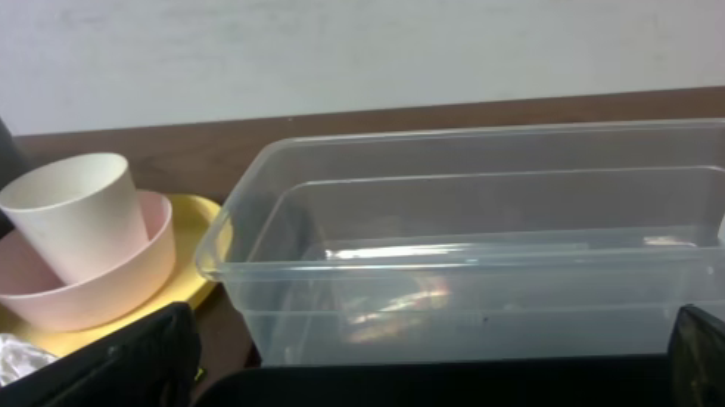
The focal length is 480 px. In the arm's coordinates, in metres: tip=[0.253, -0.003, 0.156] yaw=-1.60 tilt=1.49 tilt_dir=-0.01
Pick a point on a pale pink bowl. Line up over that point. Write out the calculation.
Pale pink bowl: pixel (59, 307)
Where the gripper would land: below the image
Error right in the image ≈ -0.243 m
Error up in the image ≈ 0.146 m
Image right, in the arm's axes = (cos(yaw), sin(yaw)) = (cos(-1.60), sin(-1.60)) = (-0.029, -1.000)
Image up, in the arm's axes = (-sin(yaw), cos(yaw)) = (1.000, -0.029)
Move = error right × image right + error up × image up = -0.243 × (-0.029, -1.000) + 0.146 × (1.000, -0.029) = (0.153, 0.239) m
Goal = tip + move = (0.253, -0.003) + (0.153, 0.239) = (0.406, 0.236) m
Distance to move = √(0.153² + 0.239²) = 0.284 m
Lined up already (within 0.02 m)? 0.284 ≥ 0.02, so no
